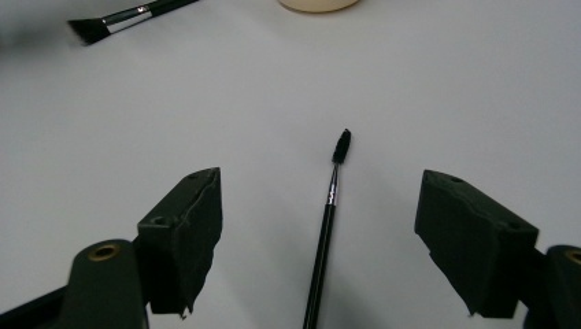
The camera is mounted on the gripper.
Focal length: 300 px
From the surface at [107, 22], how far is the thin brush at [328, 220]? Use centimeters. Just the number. 30.1
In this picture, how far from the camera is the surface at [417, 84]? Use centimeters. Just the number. 21.2
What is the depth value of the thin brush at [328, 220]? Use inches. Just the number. 6.1
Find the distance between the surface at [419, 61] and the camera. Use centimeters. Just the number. 22.7
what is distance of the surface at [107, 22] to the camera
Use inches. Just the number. 11.7
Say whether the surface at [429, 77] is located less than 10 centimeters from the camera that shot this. No
